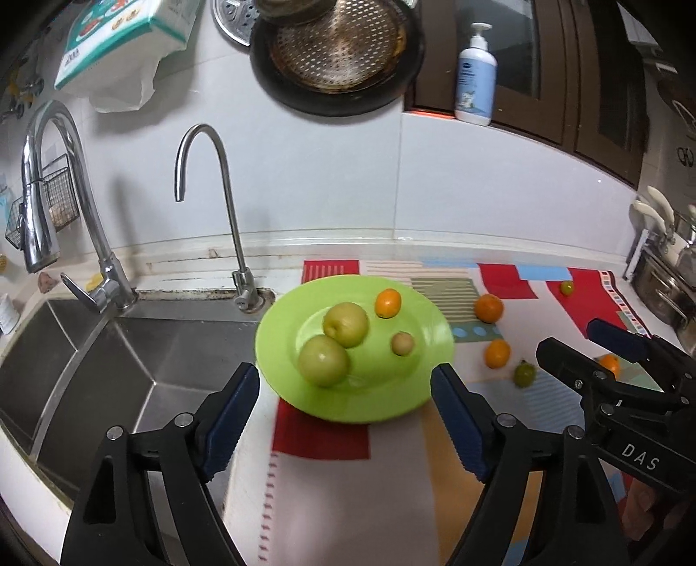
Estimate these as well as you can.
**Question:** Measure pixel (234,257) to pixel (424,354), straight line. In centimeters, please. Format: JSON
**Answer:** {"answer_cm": 33.7}

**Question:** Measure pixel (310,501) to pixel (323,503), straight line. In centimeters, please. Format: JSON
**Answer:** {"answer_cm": 1.0}

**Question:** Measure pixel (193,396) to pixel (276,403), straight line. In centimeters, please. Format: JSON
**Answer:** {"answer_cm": 33.9}

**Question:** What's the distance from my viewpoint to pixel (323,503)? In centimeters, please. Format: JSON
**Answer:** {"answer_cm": 16.2}

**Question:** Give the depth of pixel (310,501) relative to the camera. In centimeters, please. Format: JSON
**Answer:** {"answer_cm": 16.2}

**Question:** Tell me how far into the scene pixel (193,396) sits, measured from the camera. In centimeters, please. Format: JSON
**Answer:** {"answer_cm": 44.8}

